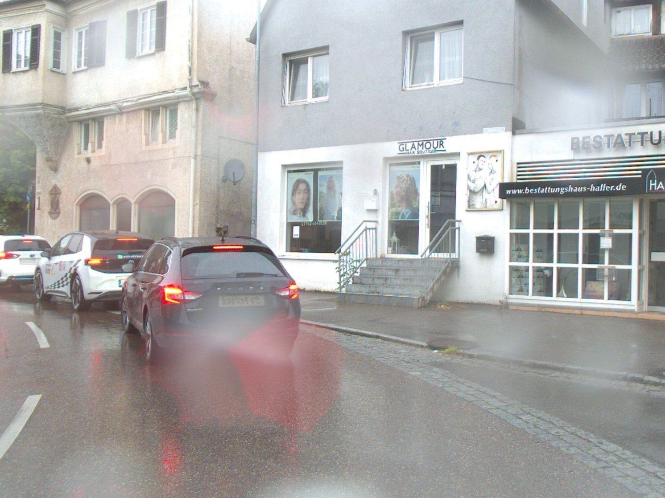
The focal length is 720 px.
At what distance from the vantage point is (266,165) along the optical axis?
20.1 meters

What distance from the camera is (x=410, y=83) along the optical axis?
17.4 m

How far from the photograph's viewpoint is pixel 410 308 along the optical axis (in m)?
15.0

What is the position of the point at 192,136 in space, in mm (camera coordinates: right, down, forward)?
(-4292, -3278, 22287)

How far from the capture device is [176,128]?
2313 cm

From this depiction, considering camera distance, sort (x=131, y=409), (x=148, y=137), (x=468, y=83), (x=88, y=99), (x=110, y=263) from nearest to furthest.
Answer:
(x=131, y=409), (x=110, y=263), (x=468, y=83), (x=148, y=137), (x=88, y=99)

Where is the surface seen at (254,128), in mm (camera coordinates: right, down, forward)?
(-2568, -3828, 24029)

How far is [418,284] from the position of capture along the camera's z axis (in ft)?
51.4

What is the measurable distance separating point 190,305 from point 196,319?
0.16 m

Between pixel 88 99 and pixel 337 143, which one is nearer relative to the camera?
pixel 337 143

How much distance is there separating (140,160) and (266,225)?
6372 millimetres

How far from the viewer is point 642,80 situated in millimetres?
23170

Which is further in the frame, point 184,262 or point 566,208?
point 566,208

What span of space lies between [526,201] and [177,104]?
39.2ft

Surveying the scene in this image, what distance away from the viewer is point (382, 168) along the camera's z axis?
58.0 feet

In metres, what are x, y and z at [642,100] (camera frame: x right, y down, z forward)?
(10.18, -4.65, 23.15)

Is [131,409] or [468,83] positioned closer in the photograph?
[131,409]

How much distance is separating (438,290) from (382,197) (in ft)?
8.97

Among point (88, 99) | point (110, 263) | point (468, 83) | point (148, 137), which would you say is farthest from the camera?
point (88, 99)

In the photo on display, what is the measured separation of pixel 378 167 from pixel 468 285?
12.1 feet

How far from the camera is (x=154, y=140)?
23.9 meters

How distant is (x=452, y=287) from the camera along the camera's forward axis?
16389 mm

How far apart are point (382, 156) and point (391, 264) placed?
270 centimetres
